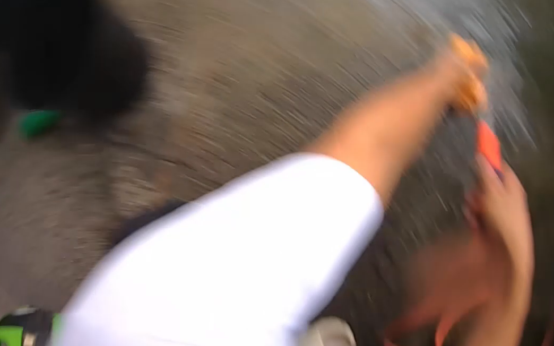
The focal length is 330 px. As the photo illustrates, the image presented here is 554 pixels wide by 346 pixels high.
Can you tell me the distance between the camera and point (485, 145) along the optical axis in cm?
39.1

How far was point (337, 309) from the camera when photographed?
660 mm

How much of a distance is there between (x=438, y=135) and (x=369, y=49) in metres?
0.227

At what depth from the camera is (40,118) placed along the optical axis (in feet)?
2.248

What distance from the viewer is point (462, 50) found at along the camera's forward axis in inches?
20.07

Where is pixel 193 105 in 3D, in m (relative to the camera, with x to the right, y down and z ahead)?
(-0.169, -0.135, 0.635)

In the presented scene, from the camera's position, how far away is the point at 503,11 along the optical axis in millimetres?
598

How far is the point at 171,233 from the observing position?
17.9cm

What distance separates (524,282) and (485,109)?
1.039ft

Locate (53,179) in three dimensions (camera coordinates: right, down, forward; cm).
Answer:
(-56.4, 2.0, 68.5)

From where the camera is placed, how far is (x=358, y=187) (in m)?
0.247

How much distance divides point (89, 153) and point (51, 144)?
14.0cm

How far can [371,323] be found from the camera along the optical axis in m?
0.653

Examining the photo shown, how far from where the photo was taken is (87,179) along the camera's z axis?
681 mm

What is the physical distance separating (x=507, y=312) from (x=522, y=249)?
0.234 ft

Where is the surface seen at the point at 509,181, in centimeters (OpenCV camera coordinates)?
(29.1, 1.3, 33.5)
